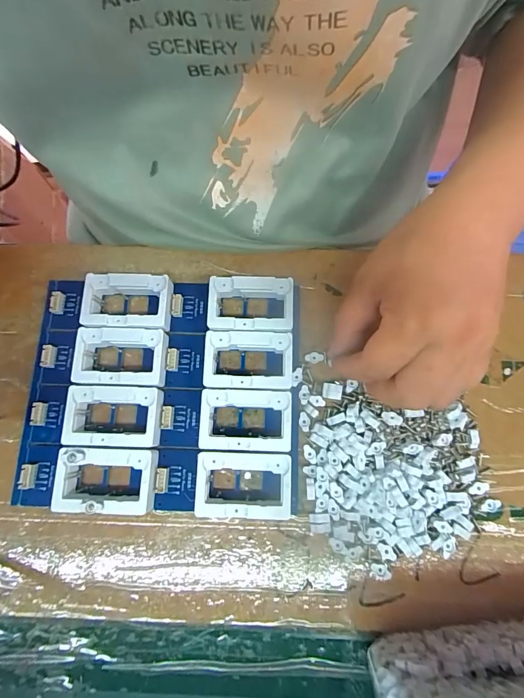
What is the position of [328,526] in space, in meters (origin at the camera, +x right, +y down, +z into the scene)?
(0.043, 0.115, 0.238)

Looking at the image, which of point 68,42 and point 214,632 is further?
point 214,632

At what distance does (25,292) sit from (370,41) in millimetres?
277

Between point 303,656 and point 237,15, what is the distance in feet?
1.17

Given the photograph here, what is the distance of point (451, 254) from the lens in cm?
19.2

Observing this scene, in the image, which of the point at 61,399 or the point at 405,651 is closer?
the point at 405,651

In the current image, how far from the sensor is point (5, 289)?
0.28 metres

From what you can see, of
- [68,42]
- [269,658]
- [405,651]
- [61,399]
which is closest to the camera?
[68,42]

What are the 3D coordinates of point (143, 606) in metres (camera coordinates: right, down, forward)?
(-0.076, 0.164, 0.234)

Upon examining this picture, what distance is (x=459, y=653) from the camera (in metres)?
0.20

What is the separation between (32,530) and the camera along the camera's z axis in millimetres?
245

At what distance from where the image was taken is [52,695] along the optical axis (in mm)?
227

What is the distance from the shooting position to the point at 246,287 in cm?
26.5

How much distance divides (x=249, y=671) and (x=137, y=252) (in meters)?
0.30

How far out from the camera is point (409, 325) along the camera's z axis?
0.634ft

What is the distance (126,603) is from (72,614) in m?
0.04

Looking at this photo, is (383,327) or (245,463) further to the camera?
(245,463)

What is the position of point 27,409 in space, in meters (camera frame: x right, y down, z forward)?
(-0.166, 0.043, 0.261)

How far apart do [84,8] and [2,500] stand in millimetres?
291

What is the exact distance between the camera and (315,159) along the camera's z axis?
241 millimetres

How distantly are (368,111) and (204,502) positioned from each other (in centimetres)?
25.3

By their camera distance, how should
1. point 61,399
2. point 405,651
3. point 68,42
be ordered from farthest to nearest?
1. point 61,399
2. point 405,651
3. point 68,42

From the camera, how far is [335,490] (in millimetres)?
241
